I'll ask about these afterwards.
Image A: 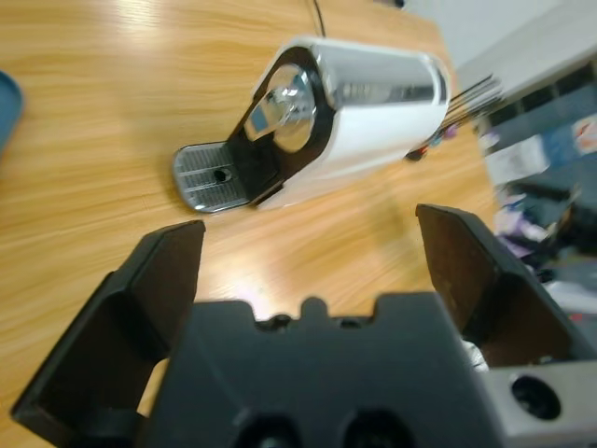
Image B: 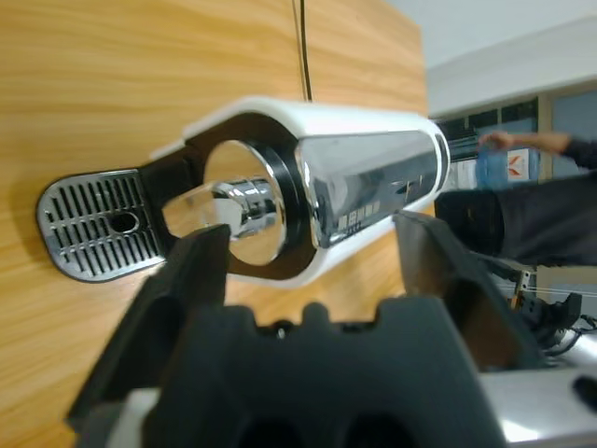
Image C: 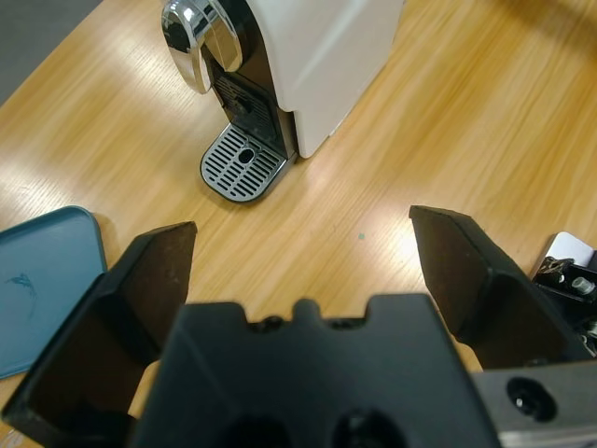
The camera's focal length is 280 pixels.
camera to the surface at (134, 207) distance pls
33.5 cm
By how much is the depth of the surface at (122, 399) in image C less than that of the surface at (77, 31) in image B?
14.2 cm
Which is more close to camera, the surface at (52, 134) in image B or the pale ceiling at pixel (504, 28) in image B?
the surface at (52, 134) in image B
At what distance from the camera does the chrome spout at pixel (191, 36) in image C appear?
16.1 cm
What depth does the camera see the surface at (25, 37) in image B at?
19.2 cm
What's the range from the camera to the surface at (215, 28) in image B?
31.2 cm
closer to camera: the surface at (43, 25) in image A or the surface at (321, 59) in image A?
the surface at (321, 59) in image A
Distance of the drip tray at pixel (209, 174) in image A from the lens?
33.6 cm
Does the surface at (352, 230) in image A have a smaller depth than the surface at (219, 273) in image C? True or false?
false
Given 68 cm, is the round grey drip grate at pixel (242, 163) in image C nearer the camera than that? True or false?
true
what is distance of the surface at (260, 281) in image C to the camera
30.9 cm
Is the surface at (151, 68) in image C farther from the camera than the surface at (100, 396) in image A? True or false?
true
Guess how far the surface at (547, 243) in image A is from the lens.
40.5 cm
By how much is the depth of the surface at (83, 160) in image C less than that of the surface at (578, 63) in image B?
112.0 cm
